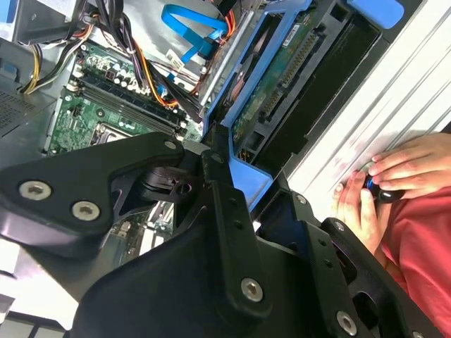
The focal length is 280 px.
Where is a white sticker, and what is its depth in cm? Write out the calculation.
Pixel: (173, 58)
Edge pixels: (167, 51), (181, 69)
Apparent size = √((181 - 167)² + (69 - 51)²) = 23 px
True size ≈ 2.6 cm
Distance from the camera = focal length × true size / apparent size = 280 × 2.6 / 23 = 31.7 cm
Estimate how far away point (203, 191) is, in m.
0.10
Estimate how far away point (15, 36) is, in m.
0.21
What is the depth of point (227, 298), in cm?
6.1
